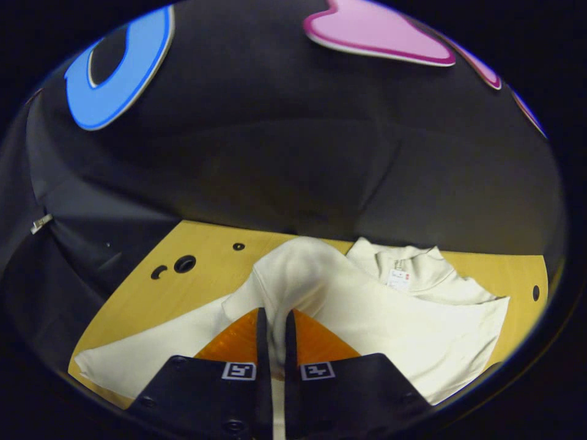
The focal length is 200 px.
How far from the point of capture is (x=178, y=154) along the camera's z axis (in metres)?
0.253

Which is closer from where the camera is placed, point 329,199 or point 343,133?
point 343,133

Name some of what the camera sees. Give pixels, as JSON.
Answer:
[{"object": "flat sleeve", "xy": [142, 361]}]

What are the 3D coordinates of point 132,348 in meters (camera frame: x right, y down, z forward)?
(-0.266, 0.253, 0.172)

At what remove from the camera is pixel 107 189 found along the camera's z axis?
37.5cm

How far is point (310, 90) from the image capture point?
5.68 inches

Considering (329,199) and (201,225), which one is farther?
(201,225)

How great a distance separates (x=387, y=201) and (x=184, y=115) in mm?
304

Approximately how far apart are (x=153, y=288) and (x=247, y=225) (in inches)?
10.04

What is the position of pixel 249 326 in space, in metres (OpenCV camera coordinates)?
(-0.025, 0.075, 0.103)

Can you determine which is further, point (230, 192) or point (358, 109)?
point (230, 192)

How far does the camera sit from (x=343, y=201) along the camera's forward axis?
0.277 meters

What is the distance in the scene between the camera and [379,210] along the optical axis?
0.273 m

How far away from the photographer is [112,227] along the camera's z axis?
0.448 meters

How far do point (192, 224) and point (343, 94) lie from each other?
1.523 feet

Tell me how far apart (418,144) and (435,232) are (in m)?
0.190

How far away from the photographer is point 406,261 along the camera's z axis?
296 mm

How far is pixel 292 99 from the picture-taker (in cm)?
15.7
